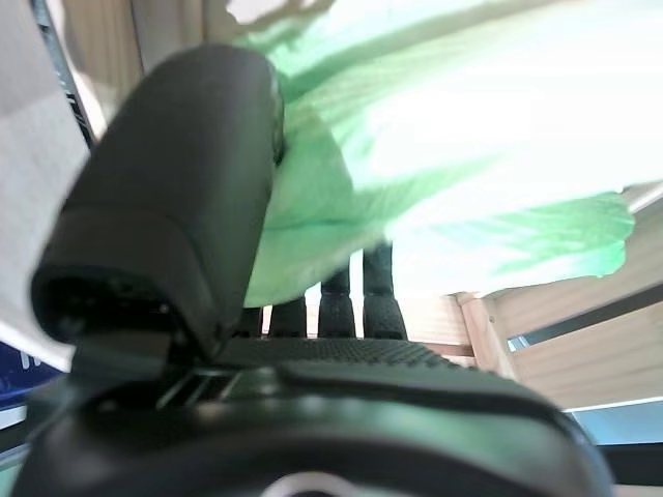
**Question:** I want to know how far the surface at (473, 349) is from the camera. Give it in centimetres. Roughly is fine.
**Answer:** 37 centimetres

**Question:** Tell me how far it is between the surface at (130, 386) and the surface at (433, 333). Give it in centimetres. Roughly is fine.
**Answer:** 39 centimetres

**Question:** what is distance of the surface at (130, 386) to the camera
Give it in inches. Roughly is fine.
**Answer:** 2 inches

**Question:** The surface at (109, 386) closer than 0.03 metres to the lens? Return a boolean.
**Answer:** false

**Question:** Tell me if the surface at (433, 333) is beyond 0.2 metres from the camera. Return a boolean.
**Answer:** true

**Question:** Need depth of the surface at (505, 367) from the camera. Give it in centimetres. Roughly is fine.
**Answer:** 34 centimetres

